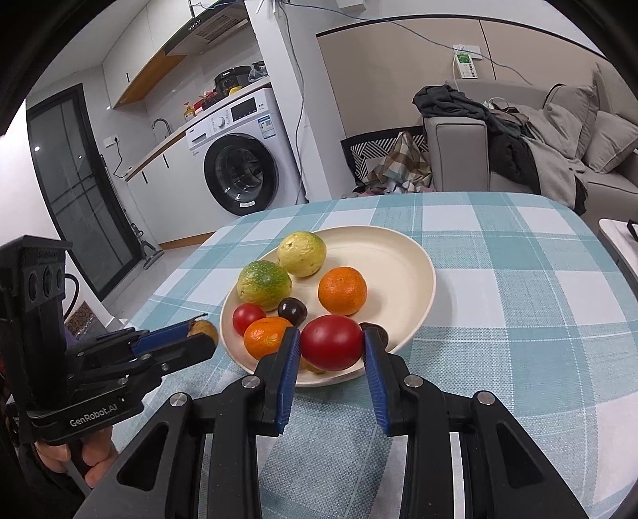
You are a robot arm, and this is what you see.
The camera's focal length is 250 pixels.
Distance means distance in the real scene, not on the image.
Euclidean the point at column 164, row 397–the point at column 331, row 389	17 centimetres.
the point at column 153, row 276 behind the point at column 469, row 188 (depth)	90 centimetres.
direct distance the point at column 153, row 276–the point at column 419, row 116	226 centimetres.
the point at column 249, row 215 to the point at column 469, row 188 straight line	73 centimetres.
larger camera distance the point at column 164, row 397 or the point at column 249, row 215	The point at column 249, row 215.
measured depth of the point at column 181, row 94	135 centimetres.
